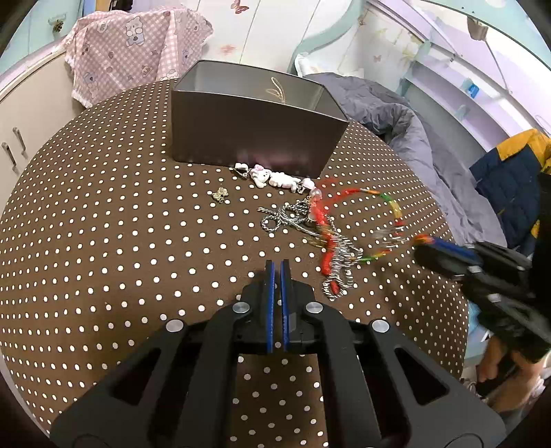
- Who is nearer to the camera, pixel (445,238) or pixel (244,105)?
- Pixel (244,105) is the nearer one.
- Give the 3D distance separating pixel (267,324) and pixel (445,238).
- 27.5 cm or so.
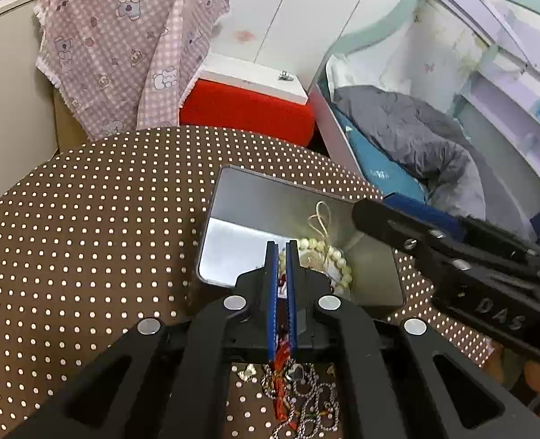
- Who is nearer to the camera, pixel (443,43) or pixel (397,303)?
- Pixel (397,303) is the nearer one.
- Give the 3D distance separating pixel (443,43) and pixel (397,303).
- 188.3 cm or so.
